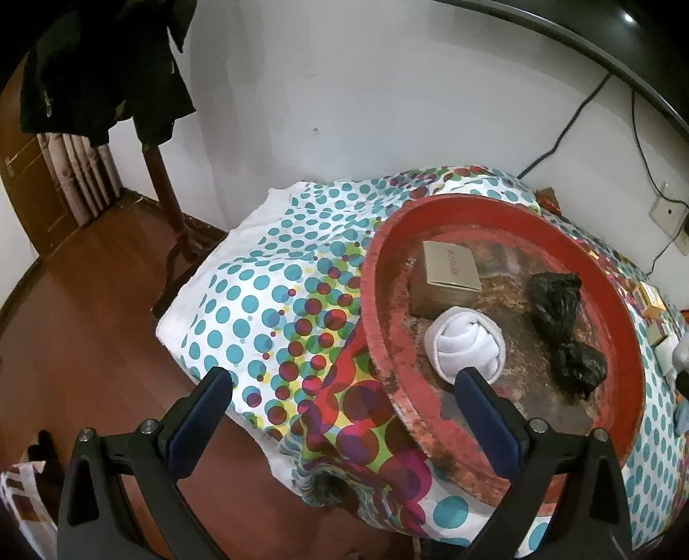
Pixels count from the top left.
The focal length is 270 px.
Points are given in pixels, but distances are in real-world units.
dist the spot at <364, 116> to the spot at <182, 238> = 75.0 cm
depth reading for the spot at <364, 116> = 45.6 cm
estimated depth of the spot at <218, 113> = 61.8 cm
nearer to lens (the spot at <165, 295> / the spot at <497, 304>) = the spot at <497, 304>
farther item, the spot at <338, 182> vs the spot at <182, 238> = the spot at <182, 238>
